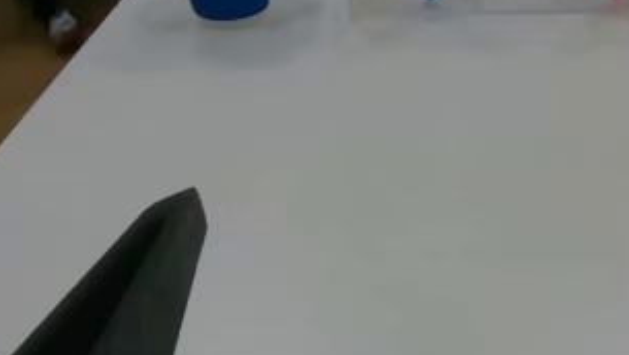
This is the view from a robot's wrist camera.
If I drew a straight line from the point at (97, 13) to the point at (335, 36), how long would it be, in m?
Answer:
2.11 meters
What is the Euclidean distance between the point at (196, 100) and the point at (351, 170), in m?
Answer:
0.13 meters
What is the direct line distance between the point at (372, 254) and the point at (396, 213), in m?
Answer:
0.03 meters
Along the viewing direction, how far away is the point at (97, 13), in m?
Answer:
2.44 meters
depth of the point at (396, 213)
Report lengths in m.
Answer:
0.34 meters
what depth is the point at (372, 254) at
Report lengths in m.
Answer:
0.32 meters
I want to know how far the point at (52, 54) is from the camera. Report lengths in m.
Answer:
2.21 meters
